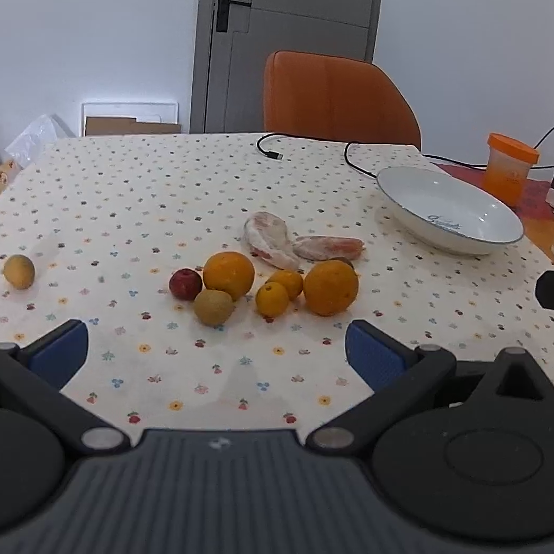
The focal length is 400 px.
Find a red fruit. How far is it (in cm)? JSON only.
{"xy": [186, 283], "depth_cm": 29.6}
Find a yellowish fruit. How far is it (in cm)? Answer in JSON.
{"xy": [330, 286], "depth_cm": 28.4}
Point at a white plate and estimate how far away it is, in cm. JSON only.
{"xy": [450, 214], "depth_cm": 47.9}
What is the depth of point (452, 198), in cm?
50.2
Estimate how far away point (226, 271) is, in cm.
29.4
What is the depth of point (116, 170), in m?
0.522
